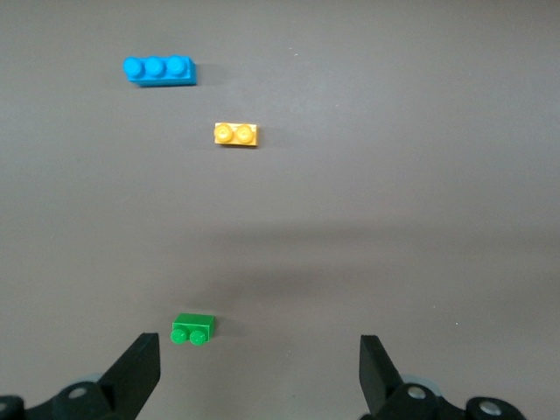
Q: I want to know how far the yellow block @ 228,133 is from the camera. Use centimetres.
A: 50.0 centimetres
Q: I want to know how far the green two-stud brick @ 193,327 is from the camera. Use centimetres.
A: 56.4 centimetres
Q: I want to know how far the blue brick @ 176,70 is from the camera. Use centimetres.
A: 48.3 centimetres
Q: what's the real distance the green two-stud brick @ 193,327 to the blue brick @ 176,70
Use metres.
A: 0.404 metres
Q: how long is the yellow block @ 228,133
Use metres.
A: 0.063 metres
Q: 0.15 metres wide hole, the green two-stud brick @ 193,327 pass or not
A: yes
